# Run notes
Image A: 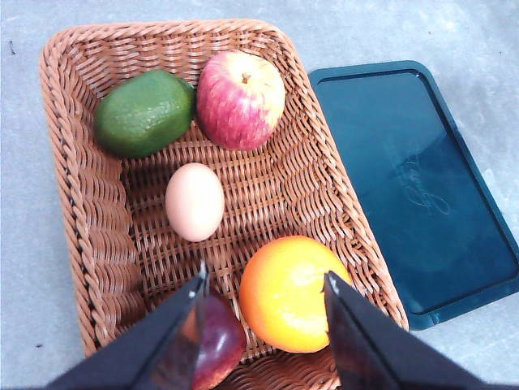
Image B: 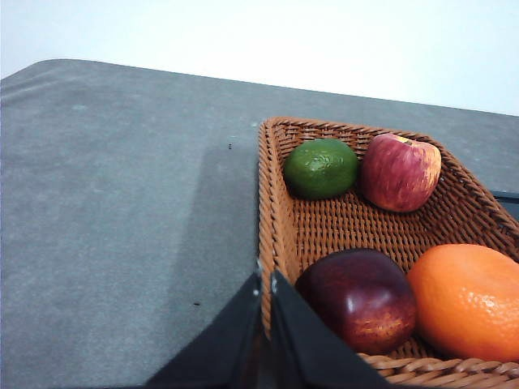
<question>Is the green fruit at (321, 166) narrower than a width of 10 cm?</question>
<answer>Yes.</answer>
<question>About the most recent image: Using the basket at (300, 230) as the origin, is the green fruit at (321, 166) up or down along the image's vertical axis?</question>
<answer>Up.</answer>
